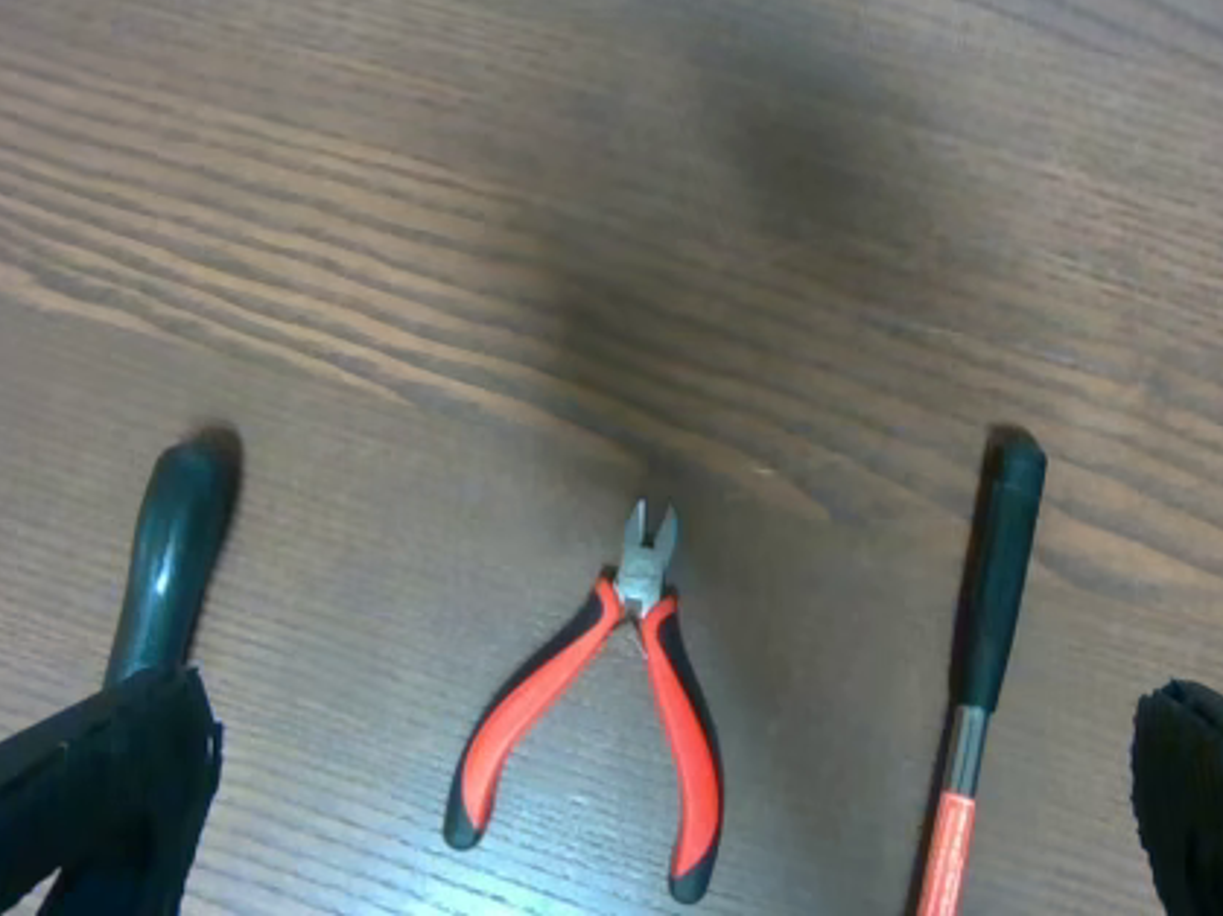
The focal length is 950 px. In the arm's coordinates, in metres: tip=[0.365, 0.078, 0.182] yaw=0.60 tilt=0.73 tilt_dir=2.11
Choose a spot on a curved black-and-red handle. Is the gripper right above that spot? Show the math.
Curved black-and-red handle: at (544, 678)
Going straight down, the gripper lands at: (633, 681)
Gap right in the picture: about -0.025 m
Gap up in the picture: about 0.001 m
Picture right, in the arm's axes = (cos(yaw), sin(yaw)) = (cos(0.60), sin(0.60)) = (0.825, 0.565)
Picture up, in the arm's axes = (-sin(yaw), cos(yaw)) = (-0.565, 0.825)
Move = gap right * picture right + gap up * picture up = -0.025 * (0.825, 0.565) + 0.001 * (-0.565, 0.825) = (-0.021, -0.013) m
New position = tip + move = (0.365, 0.078) + (-0.021, -0.013) = (0.344, 0.065) m
Length of the move = sqrt((-0.021)^2 + (-0.013)^2) = 0.025 m
Lined up (within 0.02 m)? 0.025 >= 0.02, so no
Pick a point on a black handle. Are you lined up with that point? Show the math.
Black handle: at (188, 506)
Going straight down, the gripper lands at: (633, 681)
Gap right in the picture: about -0.127 m
Gap up in the picture: about 0.046 m
Picture right, in the arm's axes = (cos(yaw), sin(yaw)) = (cos(0.60), sin(0.60)) = (0.825, 0.565)
Picture up, in the arm's axes = (-sin(yaw), cos(yaw)) = (-0.565, 0.825)
Move = gap right * picture right + gap up * picture up = -0.127 * (0.825, 0.565) + 0.046 * (-0.565, 0.825) = (-0.131, -0.034) m
New position = tip + move = (0.365, 0.078) + (-0.131, -0.034) = (0.234, 0.044) m
Length of the move = sqrt((-0.131)^2 + (-0.034)^2) = 0.135 m
Lined up (within 0.02 m)? 0.135 >= 0.02, so no
